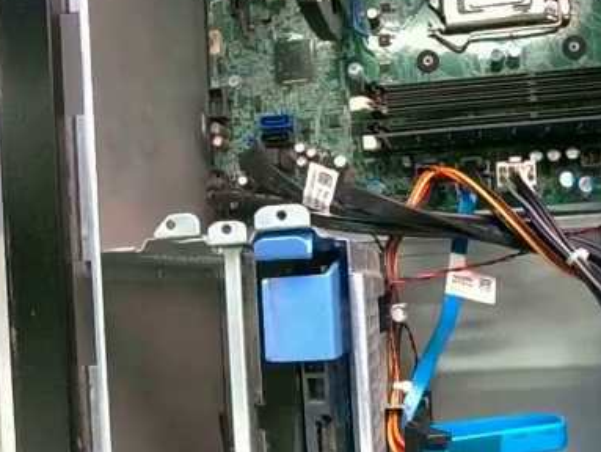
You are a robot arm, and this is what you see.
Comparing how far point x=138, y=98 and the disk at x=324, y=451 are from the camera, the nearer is the disk at x=324, y=451.
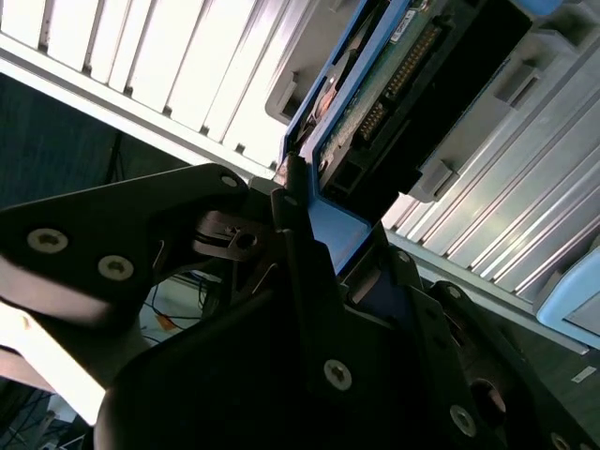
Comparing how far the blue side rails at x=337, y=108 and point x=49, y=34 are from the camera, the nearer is the blue side rails at x=337, y=108.
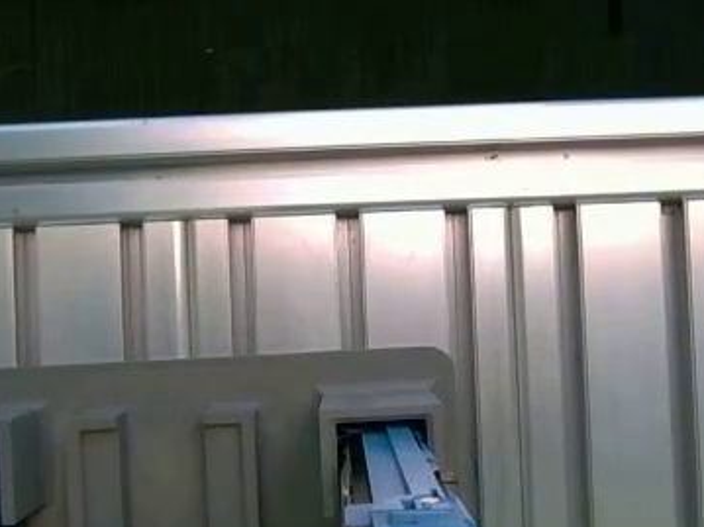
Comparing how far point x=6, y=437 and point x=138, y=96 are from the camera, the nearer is point x=6, y=437.
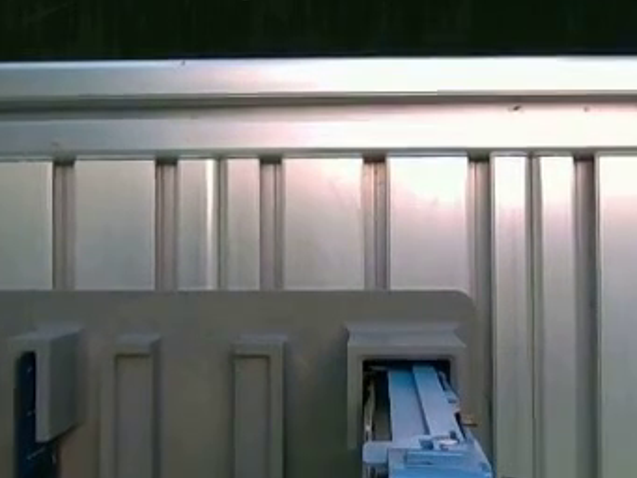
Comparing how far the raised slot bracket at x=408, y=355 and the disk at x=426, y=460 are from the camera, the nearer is the disk.
